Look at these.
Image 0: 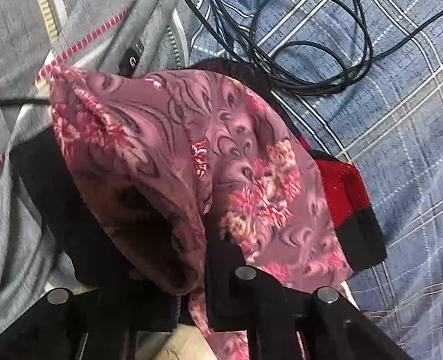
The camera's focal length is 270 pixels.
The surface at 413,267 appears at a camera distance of 28.6 cm.
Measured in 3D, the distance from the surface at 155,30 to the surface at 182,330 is 22.8 cm.
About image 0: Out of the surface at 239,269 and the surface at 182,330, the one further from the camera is the surface at 182,330.
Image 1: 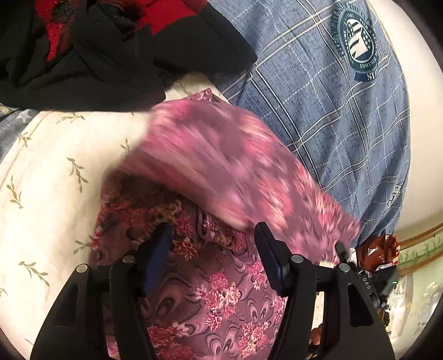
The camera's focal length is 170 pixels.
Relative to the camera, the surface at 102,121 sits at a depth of 9.2 cm.
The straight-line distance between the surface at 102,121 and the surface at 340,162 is 38.9 cm.
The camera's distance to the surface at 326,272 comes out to 6.4 cm.
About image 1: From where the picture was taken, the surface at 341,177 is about 31.1 cm away.
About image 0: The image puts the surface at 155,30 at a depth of 16.8 cm.
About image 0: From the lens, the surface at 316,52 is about 21.8 cm away.
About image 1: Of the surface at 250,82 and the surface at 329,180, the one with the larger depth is the surface at 329,180.
